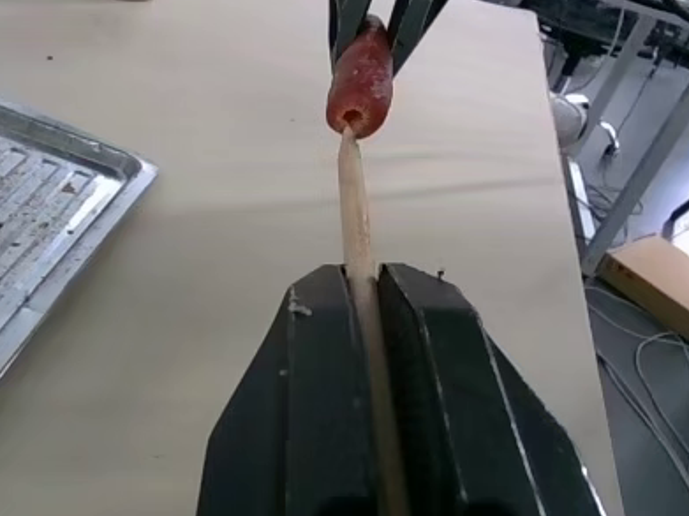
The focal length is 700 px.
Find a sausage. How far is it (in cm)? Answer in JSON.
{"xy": [358, 103], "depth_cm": 16.0}
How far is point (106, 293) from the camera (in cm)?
21.7
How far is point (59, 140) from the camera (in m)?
0.275
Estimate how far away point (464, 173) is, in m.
0.363
